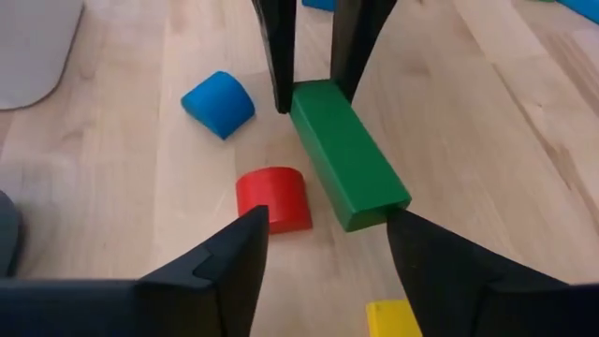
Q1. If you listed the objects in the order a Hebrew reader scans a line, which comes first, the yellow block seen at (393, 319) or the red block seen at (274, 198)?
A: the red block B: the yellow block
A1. B

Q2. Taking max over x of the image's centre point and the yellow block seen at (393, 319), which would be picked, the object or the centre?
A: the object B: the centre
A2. A

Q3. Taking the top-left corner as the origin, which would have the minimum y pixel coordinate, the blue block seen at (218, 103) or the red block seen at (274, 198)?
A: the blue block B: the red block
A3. A

